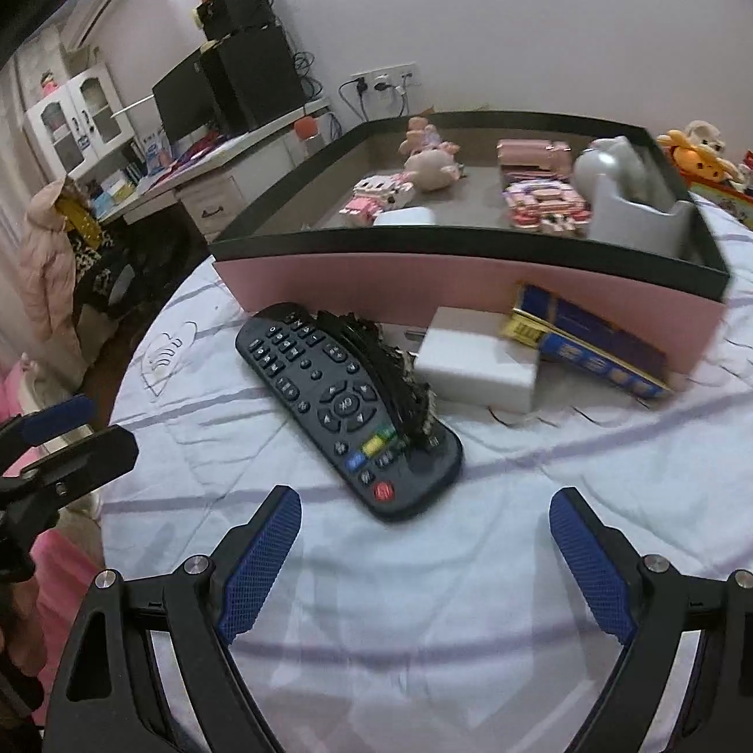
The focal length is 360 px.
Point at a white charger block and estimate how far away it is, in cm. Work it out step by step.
Position in the image: (466, 362)
Edge pixels: (420, 347), (537, 368)
Size in pixels = sqrt((537 - 420)^2 + (368 - 347)^2) = 119 px
True size ≈ 5.0 cm
Depth = focal length * true size / size in pixels = 360 * 5.0 / 119 = 15.1 cm
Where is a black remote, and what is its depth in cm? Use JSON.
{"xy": [318, 377], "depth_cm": 16.2}
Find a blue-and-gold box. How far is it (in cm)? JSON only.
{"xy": [547, 322], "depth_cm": 12.7}
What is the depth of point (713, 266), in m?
0.108
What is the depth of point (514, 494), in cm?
12.7
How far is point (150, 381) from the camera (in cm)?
20.7
